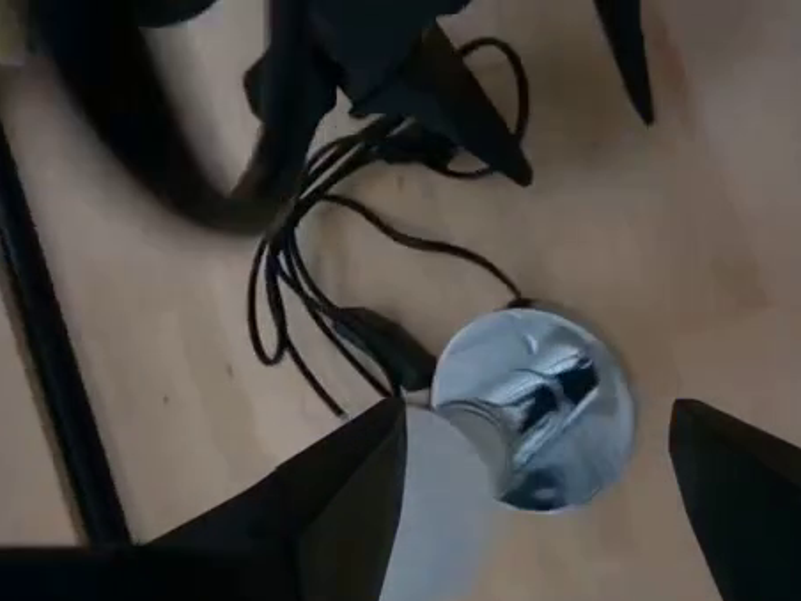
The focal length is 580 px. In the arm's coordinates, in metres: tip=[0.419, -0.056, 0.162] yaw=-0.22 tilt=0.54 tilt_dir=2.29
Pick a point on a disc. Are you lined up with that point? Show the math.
Disc: at (536, 412)
Where the gripper would land: (662, 356)
Offset right in the image ≈ -0.052 m
Offset up in the image ≈ -0.026 m
Image right, in the arm's axes = (cos(yaw), sin(yaw)) = (cos(-0.22), sin(-0.22)) = (0.976, -0.218)
Image up, in the arm's axes = (-sin(yaw), cos(yaw)) = (0.218, 0.976)
Move = offset right · image right + offset up · image up = -0.052 · (0.976, -0.218) + (-0.026) · (0.218, 0.976) = (-0.056, -0.014) m
New position = tip + move = (0.419, -0.056) + (-0.056, -0.014) = (0.363, -0.070) m
Distance to move = √((-0.056)² + (-0.014)²) = 0.058 m
Lined up (within 0.02 m)? 0.058 ≥ 0.02, so no
